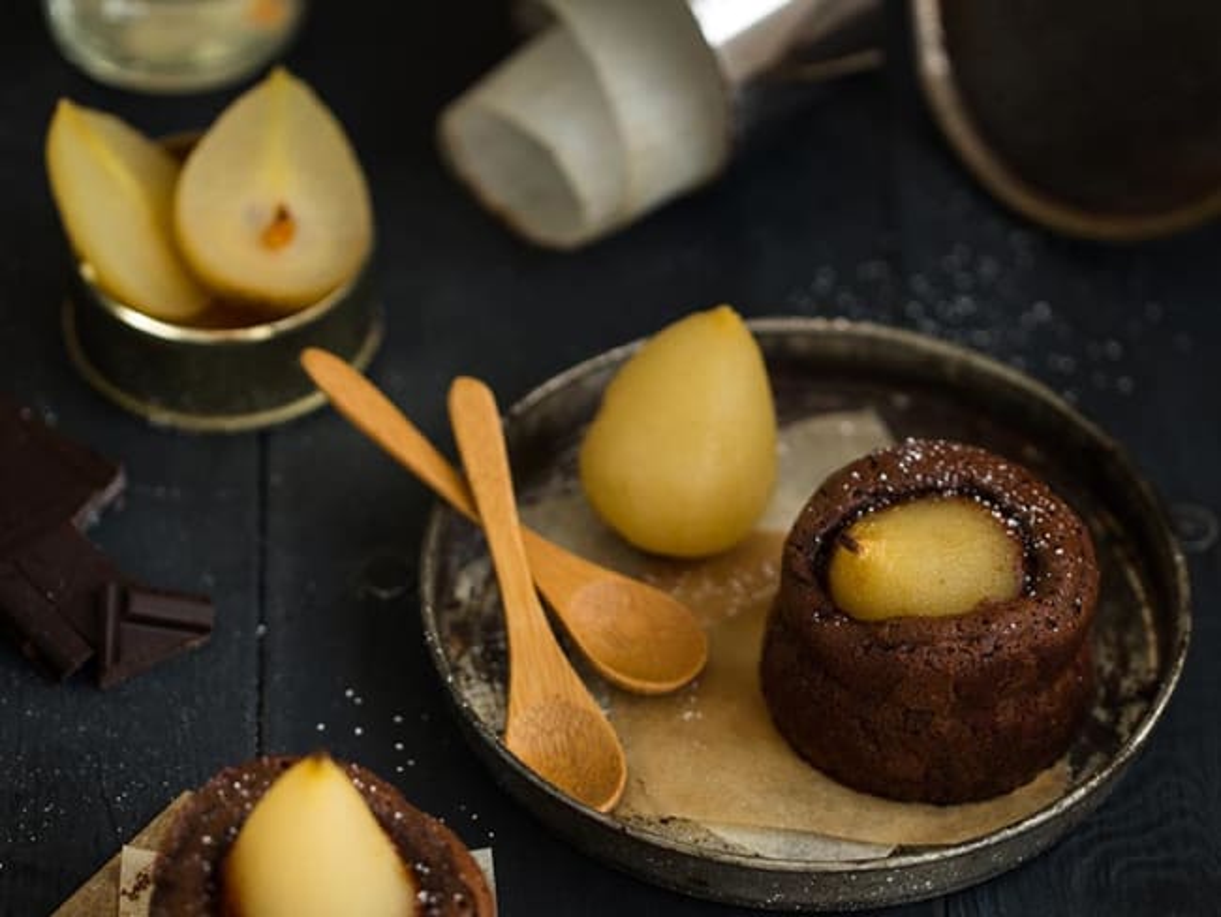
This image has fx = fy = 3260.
1. If I'm looking through this camera, how far away is the parchment paper at 727,705? Answer in m. Reply in plain English.
In this image, the depth of the parchment paper at 727,705 is roughly 0.810 metres.
2. Find the distance between the chocolate chunk at 66,575 and the camera. Answer in m. Reply in plain English.
The distance from the camera to the chocolate chunk at 66,575 is 0.830 metres.
3. Of the second chocolate cake at 930,624 and the round metal tray at 906,408, which lies nearer to the camera? Reply in plain English.
Weighing the second chocolate cake at 930,624 against the round metal tray at 906,408 for camera distance, the nearer is the second chocolate cake.
4. Give me the direct distance from the peeled pear at 684,440 to the spot at pixel 440,754. Answer in m. Reply in plain English.
The vector from the peeled pear at 684,440 to the spot at pixel 440,754 has a length of 0.099 metres.
5. dist the spot at pixel 61,156 to the parchment paper at 727,705? Answer in m. Reply in plain English.
The 3D distance between the spot at pixel 61,156 and the parchment paper at 727,705 comes to 0.231 metres.
6. i need the depth for the peeled pear at 684,440
Answer in m. Reply in plain English.
The depth at the peeled pear at 684,440 is 0.816 metres.
7. Depth estimate for the small wooden spoon at 532,643, please. Answer in m. Reply in plain English.
The estimated depth of the small wooden spoon at 532,643 from the camera is 0.806 metres.
8. How far from the camera would you say the spot at pixel 750,190 is? Answer in m. Reply in plain English.
From the viewpoint of this photo, the spot at pixel 750,190 is 0.985 metres away.
